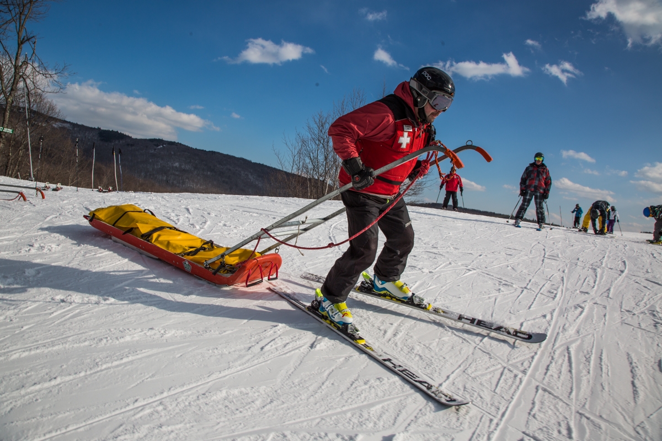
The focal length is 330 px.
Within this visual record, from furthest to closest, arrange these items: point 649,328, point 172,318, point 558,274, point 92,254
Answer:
point 558,274 > point 92,254 > point 649,328 > point 172,318

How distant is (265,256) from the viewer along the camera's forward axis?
3.34 meters

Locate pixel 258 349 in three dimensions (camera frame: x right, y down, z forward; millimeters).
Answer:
(-481, 853, 2170)

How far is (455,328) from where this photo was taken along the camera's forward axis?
9.09 feet

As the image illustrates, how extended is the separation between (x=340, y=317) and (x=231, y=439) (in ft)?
3.99

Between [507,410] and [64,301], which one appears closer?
[507,410]

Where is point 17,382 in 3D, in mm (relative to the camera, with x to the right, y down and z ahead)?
(-1580, 816, 1650)

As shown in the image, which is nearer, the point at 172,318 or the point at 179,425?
the point at 179,425

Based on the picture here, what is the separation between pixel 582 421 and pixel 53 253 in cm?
489

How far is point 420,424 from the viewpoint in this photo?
1.64 meters

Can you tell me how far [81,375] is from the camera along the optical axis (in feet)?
5.76

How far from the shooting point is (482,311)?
10.5ft

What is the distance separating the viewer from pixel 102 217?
165 inches

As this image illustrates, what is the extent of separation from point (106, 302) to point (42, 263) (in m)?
1.35

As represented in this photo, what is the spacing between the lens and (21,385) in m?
1.63

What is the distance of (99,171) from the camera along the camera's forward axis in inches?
2714

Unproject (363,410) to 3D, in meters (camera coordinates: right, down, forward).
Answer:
(0.17, 0.99, 1.71)

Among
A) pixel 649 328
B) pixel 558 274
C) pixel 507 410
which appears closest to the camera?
pixel 507 410

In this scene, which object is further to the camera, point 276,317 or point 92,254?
point 92,254

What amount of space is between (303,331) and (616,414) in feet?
6.37

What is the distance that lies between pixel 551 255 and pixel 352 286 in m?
4.92

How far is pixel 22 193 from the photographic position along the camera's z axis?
6.05m

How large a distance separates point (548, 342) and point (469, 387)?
1.15 meters
